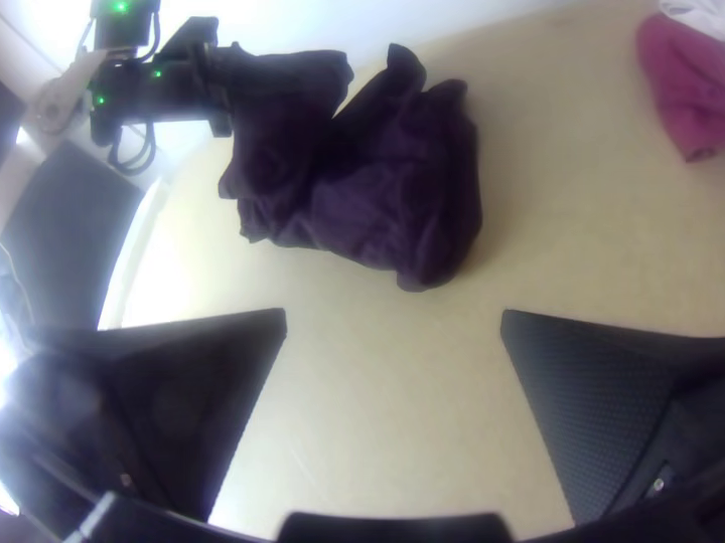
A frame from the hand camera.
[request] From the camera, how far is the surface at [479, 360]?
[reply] 22 cm
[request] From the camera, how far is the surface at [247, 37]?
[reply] 56 cm
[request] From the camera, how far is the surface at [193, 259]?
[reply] 53 cm
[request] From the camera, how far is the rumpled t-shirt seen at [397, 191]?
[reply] 25 cm
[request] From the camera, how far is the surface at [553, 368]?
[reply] 7 cm
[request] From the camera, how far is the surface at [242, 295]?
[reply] 41 cm
